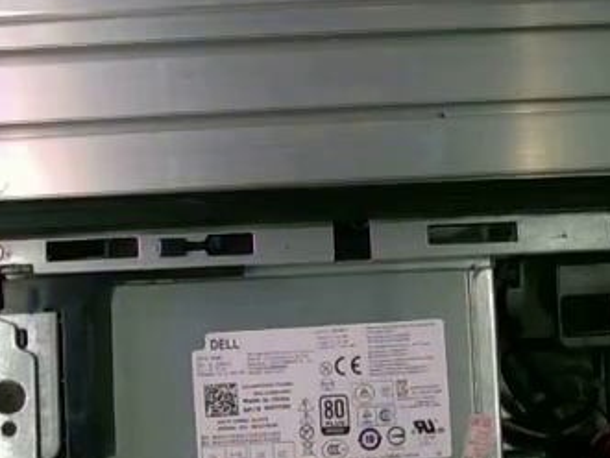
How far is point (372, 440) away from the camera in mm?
217

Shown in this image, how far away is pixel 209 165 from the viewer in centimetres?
38.8

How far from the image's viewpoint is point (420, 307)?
223mm

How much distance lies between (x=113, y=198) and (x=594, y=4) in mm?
307

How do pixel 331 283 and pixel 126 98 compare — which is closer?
pixel 331 283

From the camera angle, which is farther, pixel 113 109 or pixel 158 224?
pixel 113 109

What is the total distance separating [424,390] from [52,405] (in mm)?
109

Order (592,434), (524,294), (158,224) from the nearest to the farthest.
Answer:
(158,224), (592,434), (524,294)

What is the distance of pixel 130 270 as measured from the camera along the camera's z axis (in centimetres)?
21.2

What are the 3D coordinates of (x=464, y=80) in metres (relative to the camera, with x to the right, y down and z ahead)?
(0.085, -0.078, 0.400)

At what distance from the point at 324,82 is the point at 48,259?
0.725 ft

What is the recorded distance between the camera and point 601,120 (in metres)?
0.399

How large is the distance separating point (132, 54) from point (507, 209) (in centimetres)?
24.7

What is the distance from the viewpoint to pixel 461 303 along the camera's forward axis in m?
0.223

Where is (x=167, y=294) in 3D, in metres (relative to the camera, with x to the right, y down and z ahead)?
(-0.042, 0.020, 0.220)

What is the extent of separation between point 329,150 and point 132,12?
0.419ft

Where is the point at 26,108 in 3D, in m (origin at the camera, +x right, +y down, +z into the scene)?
(-0.146, -0.063, 0.388)

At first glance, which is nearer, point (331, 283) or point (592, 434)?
point (331, 283)

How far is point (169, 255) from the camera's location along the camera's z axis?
0.213 meters

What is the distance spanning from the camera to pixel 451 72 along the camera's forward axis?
400mm

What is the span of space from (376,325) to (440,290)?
0.023m

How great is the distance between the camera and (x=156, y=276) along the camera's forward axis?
0.218m

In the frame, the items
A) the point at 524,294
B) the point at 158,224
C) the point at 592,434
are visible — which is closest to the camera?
the point at 158,224
